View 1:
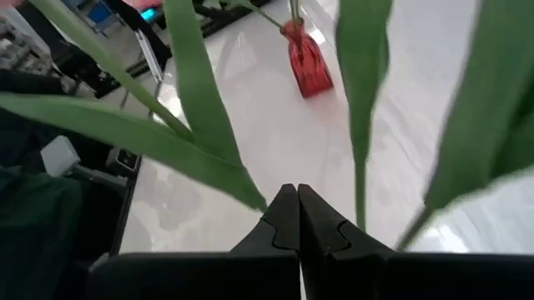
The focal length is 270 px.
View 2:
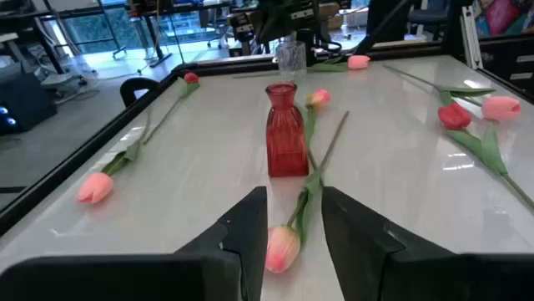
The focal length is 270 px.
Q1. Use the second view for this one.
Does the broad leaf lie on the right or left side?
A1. right

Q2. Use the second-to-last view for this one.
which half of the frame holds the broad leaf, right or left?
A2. left

